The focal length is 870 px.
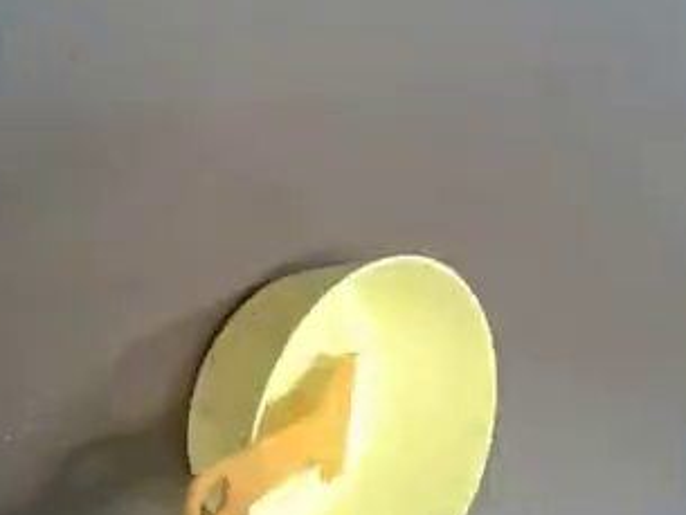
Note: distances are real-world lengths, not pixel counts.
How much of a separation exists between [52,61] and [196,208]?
0.061 m

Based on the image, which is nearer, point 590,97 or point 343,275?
point 343,275

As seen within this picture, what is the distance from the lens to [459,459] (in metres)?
0.317

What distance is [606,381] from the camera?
1.571 feet

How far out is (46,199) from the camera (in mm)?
229

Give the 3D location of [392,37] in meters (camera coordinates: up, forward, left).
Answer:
(0.079, 0.322, -0.017)

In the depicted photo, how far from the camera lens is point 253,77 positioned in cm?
27.6

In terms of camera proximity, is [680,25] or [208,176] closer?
[208,176]

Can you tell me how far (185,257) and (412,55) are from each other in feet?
0.409

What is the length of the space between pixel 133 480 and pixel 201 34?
135mm

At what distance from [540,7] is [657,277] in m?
0.194

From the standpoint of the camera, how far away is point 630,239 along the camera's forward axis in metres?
0.477

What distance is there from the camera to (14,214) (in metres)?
0.223

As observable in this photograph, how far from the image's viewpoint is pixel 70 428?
9.49 inches

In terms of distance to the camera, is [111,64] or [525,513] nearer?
[111,64]

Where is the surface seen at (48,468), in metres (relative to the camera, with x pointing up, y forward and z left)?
(-0.060, 0.237, 0.083)

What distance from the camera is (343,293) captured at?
1.013 feet

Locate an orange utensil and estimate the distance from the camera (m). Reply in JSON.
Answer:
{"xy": [275, 448], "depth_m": 0.240}
